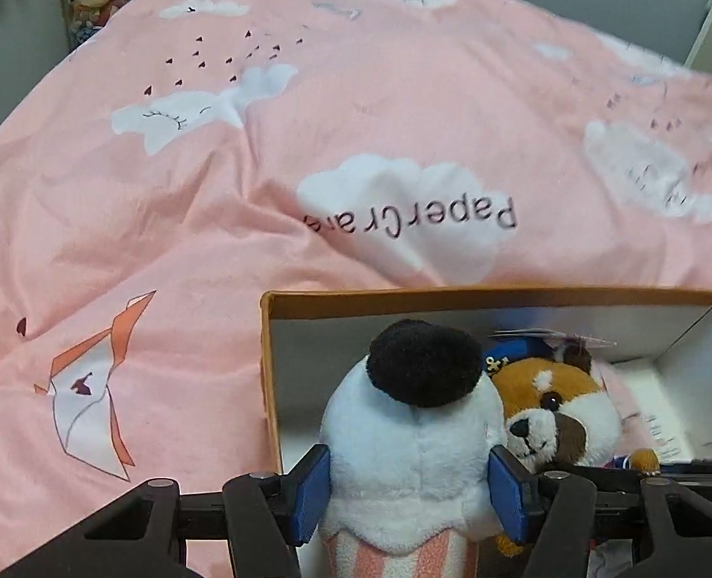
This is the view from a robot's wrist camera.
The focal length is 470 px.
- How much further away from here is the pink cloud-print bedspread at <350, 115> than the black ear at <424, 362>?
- 25.1 cm
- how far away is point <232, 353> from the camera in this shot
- 27.9 cm
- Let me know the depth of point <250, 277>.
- 31.6 cm
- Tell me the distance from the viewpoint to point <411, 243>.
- 34.7 cm
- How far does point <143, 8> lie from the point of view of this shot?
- 67.2 cm
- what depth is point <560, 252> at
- 32.9 cm
